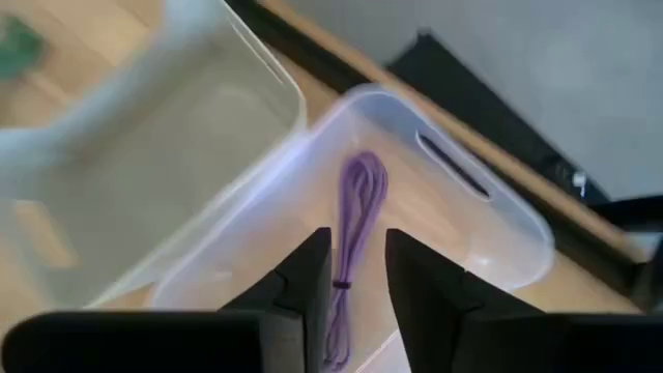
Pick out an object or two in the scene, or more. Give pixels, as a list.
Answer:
- purple cable (350, 244)

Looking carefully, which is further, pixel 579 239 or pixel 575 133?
pixel 575 133

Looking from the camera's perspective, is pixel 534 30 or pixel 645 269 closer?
pixel 645 269

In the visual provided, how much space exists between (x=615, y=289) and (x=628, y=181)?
1079 millimetres

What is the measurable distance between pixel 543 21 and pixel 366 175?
1.246 meters

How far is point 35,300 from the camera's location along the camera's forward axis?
28.3 cm

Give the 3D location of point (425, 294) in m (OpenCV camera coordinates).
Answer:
(0.021, 0.024, 0.074)

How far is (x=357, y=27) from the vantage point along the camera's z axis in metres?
1.198

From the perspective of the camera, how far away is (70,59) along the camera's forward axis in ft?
1.039

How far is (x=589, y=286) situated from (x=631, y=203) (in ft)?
0.265

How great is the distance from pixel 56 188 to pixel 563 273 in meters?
0.420

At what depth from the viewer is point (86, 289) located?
0.919 feet

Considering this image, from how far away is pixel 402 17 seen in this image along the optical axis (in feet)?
3.892

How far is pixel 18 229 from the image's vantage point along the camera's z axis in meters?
0.295

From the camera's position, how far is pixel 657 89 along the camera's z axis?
3.482 ft

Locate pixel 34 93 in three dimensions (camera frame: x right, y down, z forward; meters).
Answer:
(-0.278, -0.087, 0.315)

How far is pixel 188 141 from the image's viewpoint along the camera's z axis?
0.289 meters

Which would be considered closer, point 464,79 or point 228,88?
point 228,88
